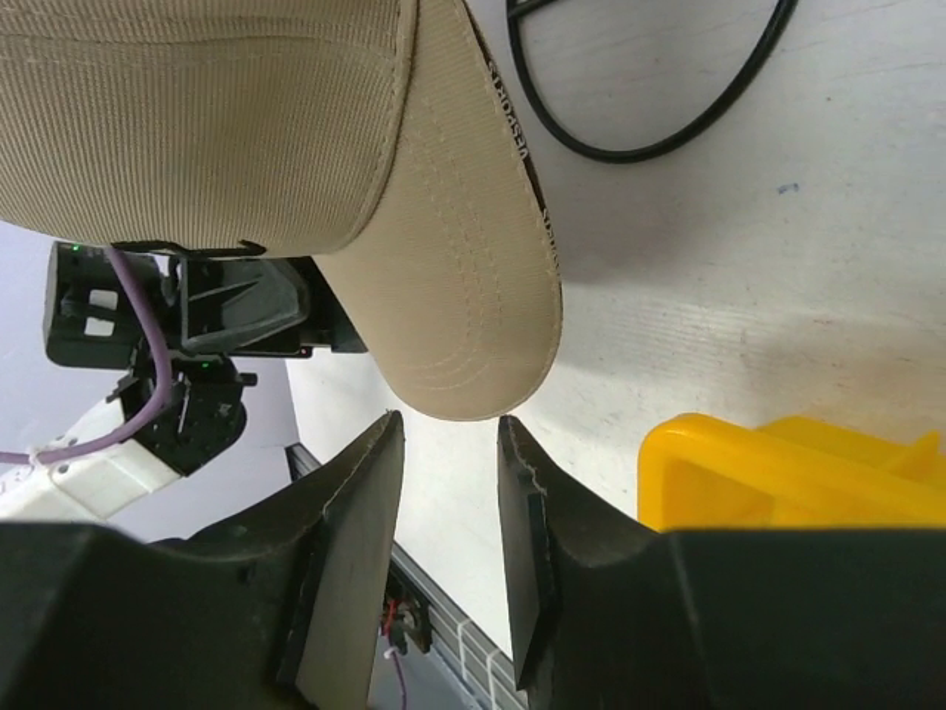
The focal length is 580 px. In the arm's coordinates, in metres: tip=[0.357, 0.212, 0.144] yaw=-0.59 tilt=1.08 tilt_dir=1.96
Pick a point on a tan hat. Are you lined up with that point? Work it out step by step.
Tan hat: pixel (343, 132)
Going straight down, the gripper lands at: (747, 341)
Gap right in the picture ≈ -0.014 m
Gap up in the picture ≈ 0.071 m
Picture right, in the arm's axes = (cos(yaw), sin(yaw)) = (cos(-0.59), sin(-0.59)) = (0.831, -0.556)
Picture up, in the arm's axes = (-sin(yaw), cos(yaw)) = (0.556, 0.831)
Move = gap right * picture right + gap up * picture up = -0.014 * (0.831, -0.556) + 0.071 * (0.556, 0.831) = (0.028, 0.067) m
Goal = tip + move = (0.357, 0.212) + (0.028, 0.067) = (0.385, 0.279) m
Distance to move = sqrt(0.028^2 + 0.067^2) = 0.073 m
Lined up (within 0.02 m)? 0.073 >= 0.02, so no
